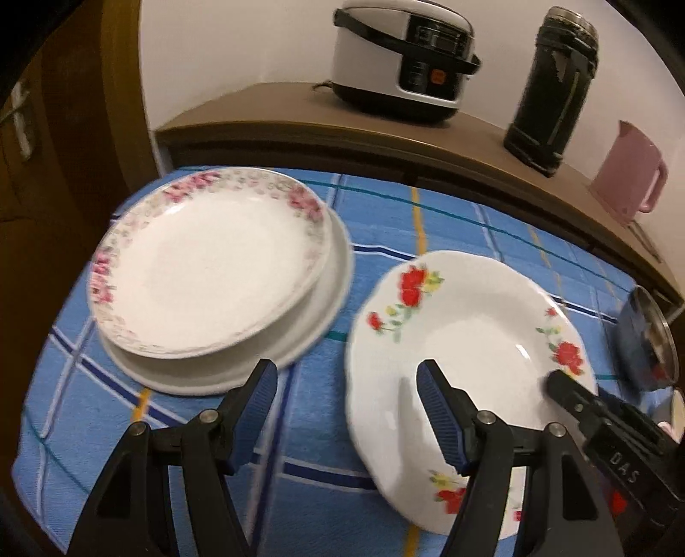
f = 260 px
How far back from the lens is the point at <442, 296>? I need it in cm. roughly 16.0 cm
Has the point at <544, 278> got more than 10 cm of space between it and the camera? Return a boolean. true
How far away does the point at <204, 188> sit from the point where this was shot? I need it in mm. roughly 196 mm
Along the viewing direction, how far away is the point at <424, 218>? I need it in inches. roughly 9.1 in
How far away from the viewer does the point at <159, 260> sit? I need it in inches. roughly 6.4 in
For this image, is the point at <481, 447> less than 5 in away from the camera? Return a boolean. true
